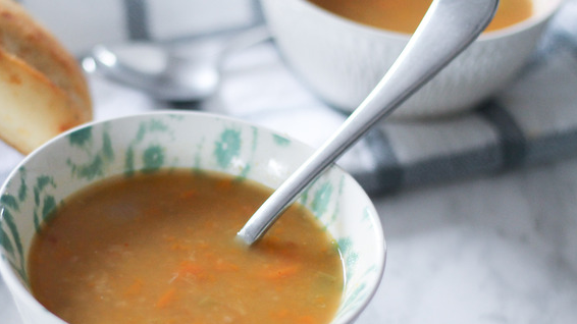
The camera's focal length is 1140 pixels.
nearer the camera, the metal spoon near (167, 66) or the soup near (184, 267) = the soup
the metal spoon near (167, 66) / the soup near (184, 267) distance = 21.8 cm
